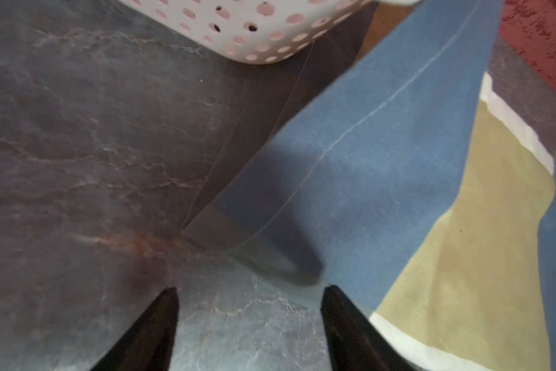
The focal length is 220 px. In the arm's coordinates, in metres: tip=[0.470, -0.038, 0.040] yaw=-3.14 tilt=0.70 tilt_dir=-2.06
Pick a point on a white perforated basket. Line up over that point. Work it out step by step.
White perforated basket: pixel (256, 19)
Spot straight below the gripper: (233, 277)
Gap right in the image ≈ -0.007 m (measured parallel to the ground, though from here the point appears right of the landing spot)
Gap up in the image ≈ 0.103 m
Image right, in the arm's axes = (cos(yaw), sin(yaw)) = (cos(-3.14), sin(-3.14)) = (-1.000, -0.002)
Image up, in the arm's axes = (-sin(yaw), cos(yaw)) = (0.002, -1.000)
Move = gap right × image right + gap up × image up = -0.007 × (-1.000, -0.002) + 0.103 × (0.002, -1.000) = (0.007, -0.103) m
New position = tip + move = (0.470, -0.038) + (0.007, -0.103) = (0.477, -0.141) m
Length of the move = √(0.007² + (-0.103)²) = 0.103 m
Lined up before moving (within 0.02 m)? 0.103 ≥ 0.02, so no
